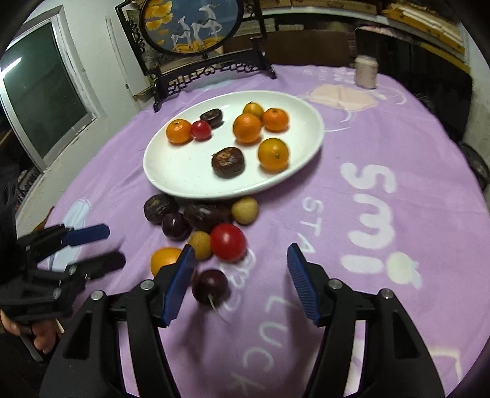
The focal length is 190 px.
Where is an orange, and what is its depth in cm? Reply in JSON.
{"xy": [247, 126], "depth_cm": 22.9}
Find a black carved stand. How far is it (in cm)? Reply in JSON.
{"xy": [169, 83], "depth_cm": 50.0}
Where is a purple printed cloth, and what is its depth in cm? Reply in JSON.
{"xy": [388, 208], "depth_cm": 15.2}
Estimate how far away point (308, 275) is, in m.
0.086
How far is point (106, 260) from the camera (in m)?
0.115
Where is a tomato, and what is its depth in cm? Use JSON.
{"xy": [228, 242], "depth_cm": 14.6}
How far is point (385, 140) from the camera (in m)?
0.213
